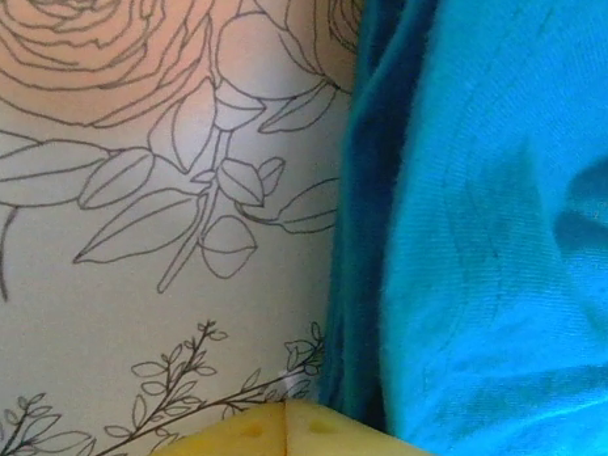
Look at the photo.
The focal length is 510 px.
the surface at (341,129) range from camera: 8cm
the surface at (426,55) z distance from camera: 7cm
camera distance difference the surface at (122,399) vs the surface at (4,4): 2cm
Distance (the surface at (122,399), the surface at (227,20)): 6cm
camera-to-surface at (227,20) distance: 7cm
